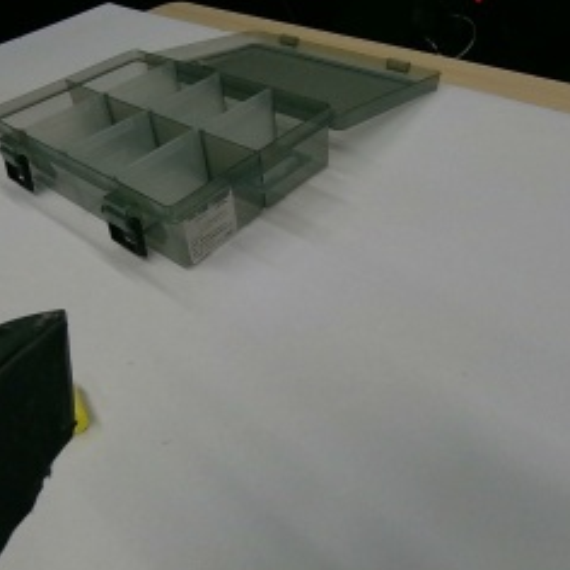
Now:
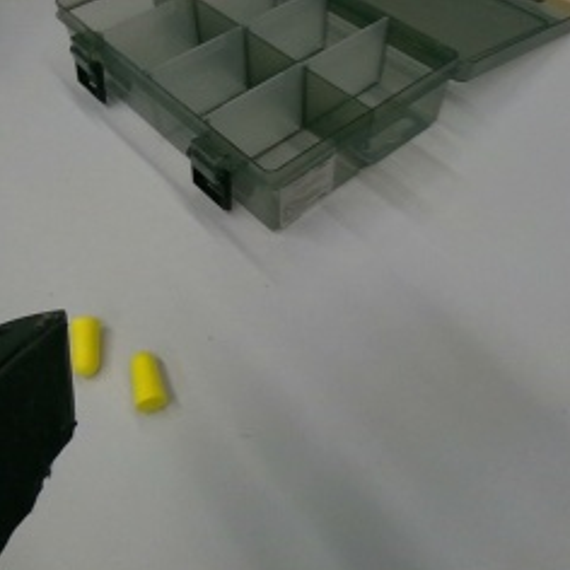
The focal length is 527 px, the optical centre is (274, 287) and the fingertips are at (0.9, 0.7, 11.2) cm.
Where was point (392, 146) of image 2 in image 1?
[287, 184]
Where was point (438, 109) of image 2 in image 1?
[326, 157]
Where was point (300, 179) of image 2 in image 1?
[202, 214]
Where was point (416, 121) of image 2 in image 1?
[301, 158]
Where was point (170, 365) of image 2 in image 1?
[91, 392]
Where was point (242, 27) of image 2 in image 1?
[147, 111]
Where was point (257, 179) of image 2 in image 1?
[162, 218]
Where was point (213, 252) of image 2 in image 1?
[132, 293]
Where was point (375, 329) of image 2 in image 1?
[287, 335]
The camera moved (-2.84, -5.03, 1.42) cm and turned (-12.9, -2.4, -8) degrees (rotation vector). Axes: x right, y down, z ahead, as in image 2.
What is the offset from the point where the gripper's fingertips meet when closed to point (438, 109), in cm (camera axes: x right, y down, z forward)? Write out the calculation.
In image 1: (326, 157)
Lens distortion: small
Without the rotation = (326, 157) rotated by (12.9, 2.4, 8) degrees = (382, 32)
Shift in y = 32 - 109 = -77 px
Pixels from centre = 32 - 287 = -255 px
Depth = (focal length * move down - pixels from centre * move ahead) / shift = (527 * (-5.03) - (-255) * 1.42) / (-77) = (-2650.81 - (-362.1)) / (-77) = -2288.71 / (-77) = 29.7 cm
Right of the camera = (x - centre x) * depth / focal length = (438 - 274) * 29.7 / 527 = 9.2 cm
Down from the camera = (y - centre y) * depth / focal length = (109 - 287) * 29.7 / 527 = -10.0 cm
From the fingertips = (right, down, depth) - fingertips = (9.2, -10.0, 29.7) - (0.9, 0.7, 11.2) = (8.3, -10.7, 18.5) cm
Is that point where the fingertips would close? no
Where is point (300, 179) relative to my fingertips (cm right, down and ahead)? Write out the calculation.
In image 1: (202, 214)
Lens distortion: small
Without the rotation = (202, 214) rotated by (12.9, 2.4, 8) degrees = (241, 79)
Shift in y = 79 - 179 = -100 px
Pixels from centre = 79 - 287 = -208 px
Depth = (focal length * move down - pixels from centre * move ahead) / shift = (527 * (-5.03) - (-208) * 1.42) / (-100) = (-2650.81 - (-295.36)) / (-100) = -2355.45 / (-100) = 23.6 cm
Right of the camera = (x - centre x) * depth / focal length = (300 - 274) * 23.6 / 527 = 1.2 cm
Down from the camera = (y - centre y) * depth / focal length = (179 - 287) * 23.6 / 527 = -4.8 cm
From the fingertips = (right, down, depth) - fingertips = (1.2, -4.8, 23.6) - (0.9, 0.7, 11.2) = (0.3, -5.5, 12.4) cm
Is that point where the fingertips would close? no
